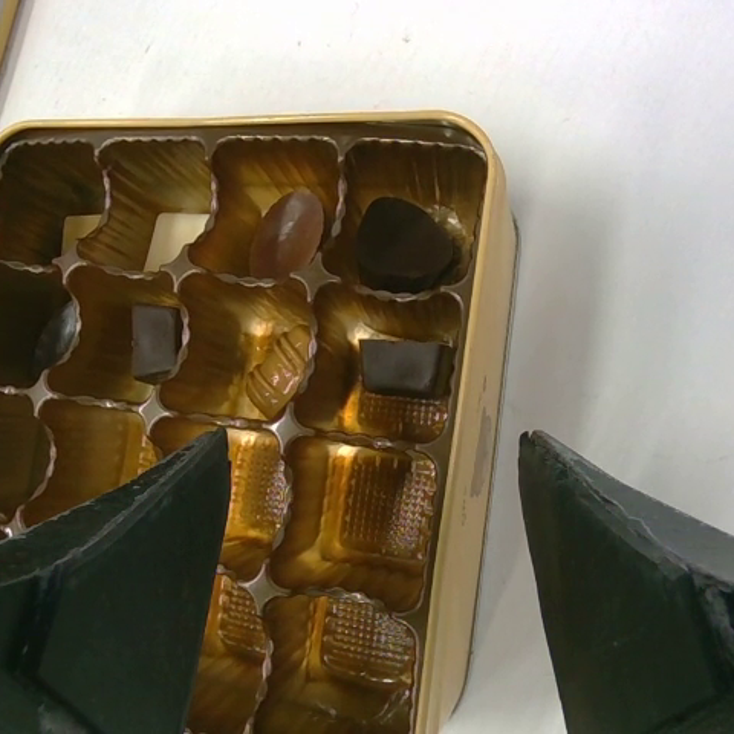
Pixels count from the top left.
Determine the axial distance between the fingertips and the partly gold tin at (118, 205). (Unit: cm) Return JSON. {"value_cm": 10.3}
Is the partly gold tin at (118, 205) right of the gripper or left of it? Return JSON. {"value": "left"}
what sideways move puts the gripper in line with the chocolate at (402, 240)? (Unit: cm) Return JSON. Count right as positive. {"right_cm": 0.9}
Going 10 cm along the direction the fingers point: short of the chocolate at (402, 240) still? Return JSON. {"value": false}
